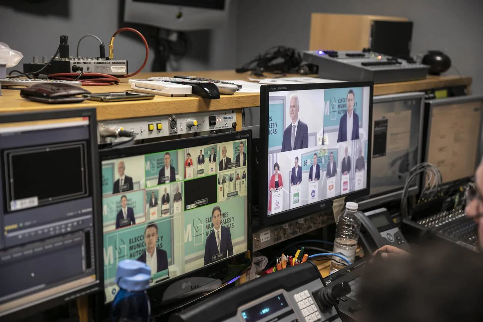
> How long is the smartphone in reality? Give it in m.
0.14 meters.
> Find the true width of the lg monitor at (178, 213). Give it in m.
0.43 meters.
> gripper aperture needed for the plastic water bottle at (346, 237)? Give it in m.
0.06 meters.
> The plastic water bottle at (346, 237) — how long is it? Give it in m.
0.19 meters.
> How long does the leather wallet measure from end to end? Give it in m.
0.13 meters.
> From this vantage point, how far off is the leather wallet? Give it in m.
1.39 meters.
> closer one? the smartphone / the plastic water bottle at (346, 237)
The smartphone.
